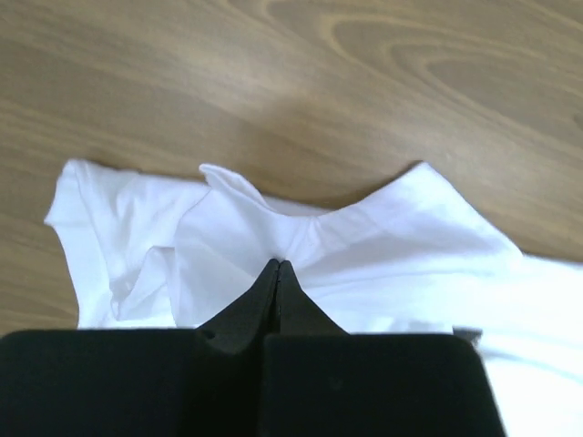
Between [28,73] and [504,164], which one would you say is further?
[504,164]

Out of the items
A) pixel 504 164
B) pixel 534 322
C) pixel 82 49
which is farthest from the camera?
pixel 534 322

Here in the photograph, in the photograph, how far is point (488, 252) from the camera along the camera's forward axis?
0.22m

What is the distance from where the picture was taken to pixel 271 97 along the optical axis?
0.648ft

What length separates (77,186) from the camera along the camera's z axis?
202 mm

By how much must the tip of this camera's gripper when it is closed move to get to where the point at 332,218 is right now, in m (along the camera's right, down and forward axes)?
(0.029, -0.022, 0.062)

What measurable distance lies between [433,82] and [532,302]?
156 mm

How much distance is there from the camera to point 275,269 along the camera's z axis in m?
0.13

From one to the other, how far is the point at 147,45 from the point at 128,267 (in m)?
0.13

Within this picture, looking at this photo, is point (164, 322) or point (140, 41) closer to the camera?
point (140, 41)

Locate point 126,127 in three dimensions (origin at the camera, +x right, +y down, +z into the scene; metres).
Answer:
(-0.094, -0.053, 0.199)

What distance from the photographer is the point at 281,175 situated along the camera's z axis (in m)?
0.21

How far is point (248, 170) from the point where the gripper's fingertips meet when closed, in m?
0.08

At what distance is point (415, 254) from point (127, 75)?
0.19m

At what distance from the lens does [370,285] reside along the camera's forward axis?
217 mm

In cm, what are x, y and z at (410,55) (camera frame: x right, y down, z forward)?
(6.4, -9.2, 19.4)

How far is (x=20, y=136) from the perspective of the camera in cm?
19.8

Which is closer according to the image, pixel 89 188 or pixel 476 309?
pixel 89 188

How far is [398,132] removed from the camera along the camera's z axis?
0.674 feet

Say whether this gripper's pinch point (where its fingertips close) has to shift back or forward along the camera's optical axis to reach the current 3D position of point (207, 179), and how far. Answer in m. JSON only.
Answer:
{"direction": "forward", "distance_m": 0.057}

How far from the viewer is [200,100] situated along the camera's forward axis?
19.7 cm

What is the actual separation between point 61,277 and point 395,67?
237 mm

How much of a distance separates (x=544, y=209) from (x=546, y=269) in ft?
0.13

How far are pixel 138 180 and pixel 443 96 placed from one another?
0.594ft

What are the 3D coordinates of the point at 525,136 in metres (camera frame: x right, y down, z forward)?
(0.137, -0.051, 0.209)

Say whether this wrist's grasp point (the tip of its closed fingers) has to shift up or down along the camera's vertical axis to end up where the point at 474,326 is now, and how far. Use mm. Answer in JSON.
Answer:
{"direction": "down", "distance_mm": 50}

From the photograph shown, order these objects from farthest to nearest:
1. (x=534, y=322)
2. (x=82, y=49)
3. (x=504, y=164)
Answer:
(x=534, y=322)
(x=504, y=164)
(x=82, y=49)
